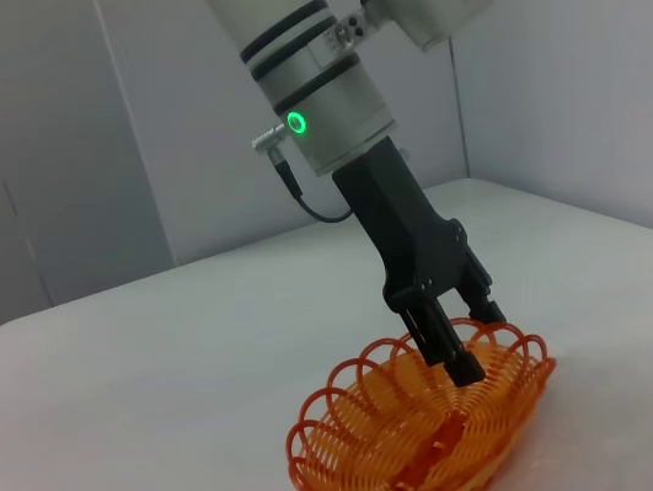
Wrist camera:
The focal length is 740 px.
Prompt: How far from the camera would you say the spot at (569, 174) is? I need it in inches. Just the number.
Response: 31.1

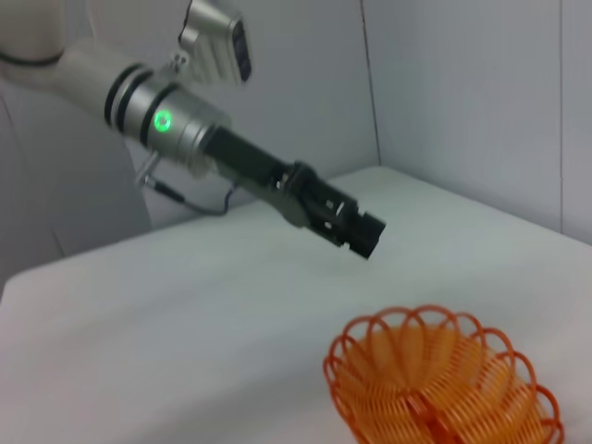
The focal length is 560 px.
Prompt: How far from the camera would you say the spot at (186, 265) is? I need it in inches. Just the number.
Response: 28.2

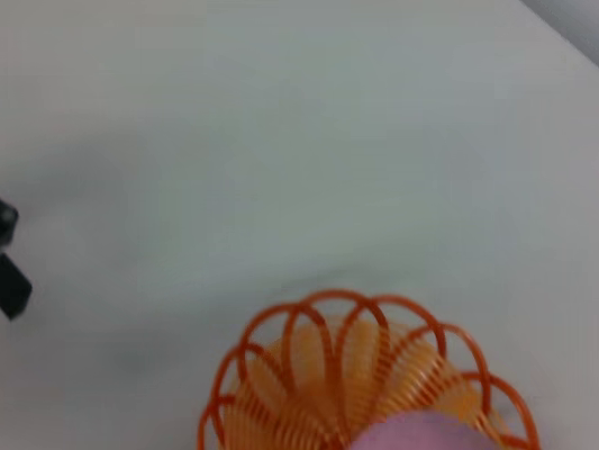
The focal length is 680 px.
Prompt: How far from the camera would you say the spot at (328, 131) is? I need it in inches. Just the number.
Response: 17.0

